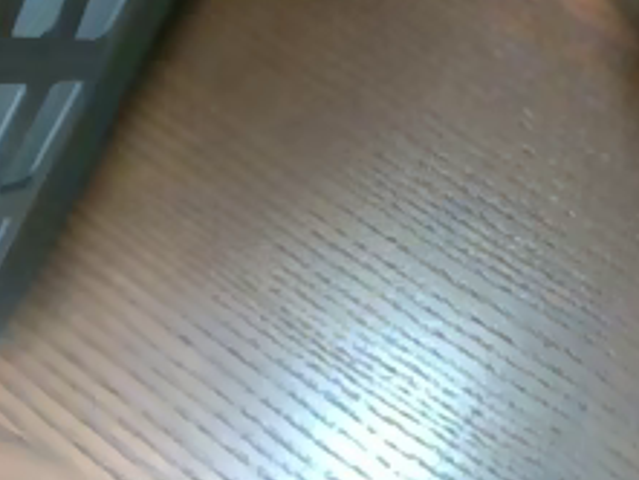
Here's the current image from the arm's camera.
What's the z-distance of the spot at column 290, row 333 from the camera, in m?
roughly 0.258 m
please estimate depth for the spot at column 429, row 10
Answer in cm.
roughly 23.5 cm
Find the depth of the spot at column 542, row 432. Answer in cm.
roughly 23.7 cm
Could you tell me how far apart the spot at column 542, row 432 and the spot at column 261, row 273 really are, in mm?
roughly 86 mm
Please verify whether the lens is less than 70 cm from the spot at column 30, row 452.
yes
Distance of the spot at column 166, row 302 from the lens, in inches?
roughly 10.6 in
